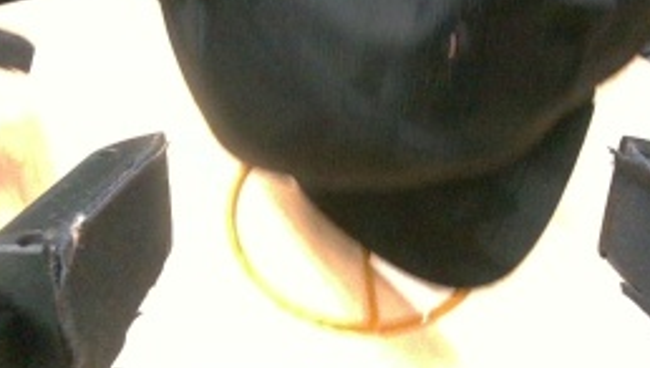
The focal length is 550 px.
Please tell me the depth of the point at column 230, row 336 as seen from the camera.
A) 49.9 inches
B) 11.2 inches
C) 23.6 inches
Answer: B
Answer this for the image: the point at column 343, row 139 closer to the camera than the point at column 603, row 112?
A) No
B) Yes
Answer: B
Does the camera see the point at column 621, row 318 at a greater distance than the point at column 467, row 212?
A) Yes
B) No
Answer: A
Measure the point at column 343, row 139 to the point at column 467, row 212, straight line.
A) 8.0 inches
B) 5.6 inches
C) 11.3 inches
D) 4.0 inches
Answer: D
